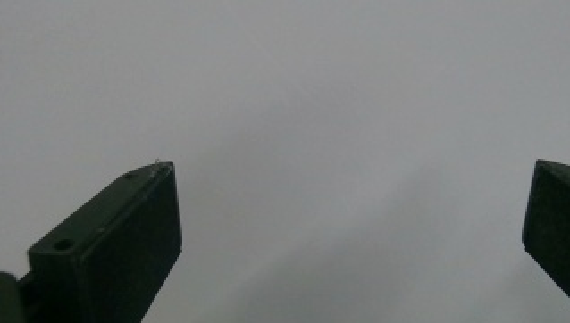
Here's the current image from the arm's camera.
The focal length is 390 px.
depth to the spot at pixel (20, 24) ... 24.4 centimetres
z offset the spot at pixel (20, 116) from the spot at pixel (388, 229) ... 5.9 centimetres
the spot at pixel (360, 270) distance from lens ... 13.2 centimetres
